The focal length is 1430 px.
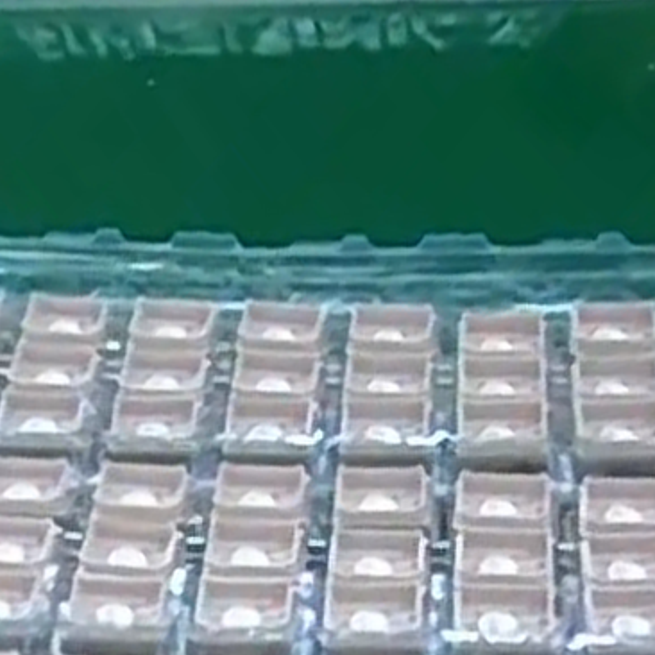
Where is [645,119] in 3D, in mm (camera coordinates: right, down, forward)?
(215, -141, 974)

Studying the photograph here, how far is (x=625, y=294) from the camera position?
1.833 feet

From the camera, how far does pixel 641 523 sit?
1.605 ft

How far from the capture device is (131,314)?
56.9 centimetres

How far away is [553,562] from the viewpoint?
1.588ft

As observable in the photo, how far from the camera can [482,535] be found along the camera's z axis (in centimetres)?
48.8

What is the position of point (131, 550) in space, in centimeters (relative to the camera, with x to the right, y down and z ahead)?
(-6.9, 7.8, 50.0)

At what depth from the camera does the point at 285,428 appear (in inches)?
21.13

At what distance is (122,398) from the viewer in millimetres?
544

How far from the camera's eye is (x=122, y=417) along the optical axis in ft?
1.781

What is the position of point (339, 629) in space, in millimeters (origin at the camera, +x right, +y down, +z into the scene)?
(4, 99, 465)

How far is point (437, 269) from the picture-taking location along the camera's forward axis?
56.5cm
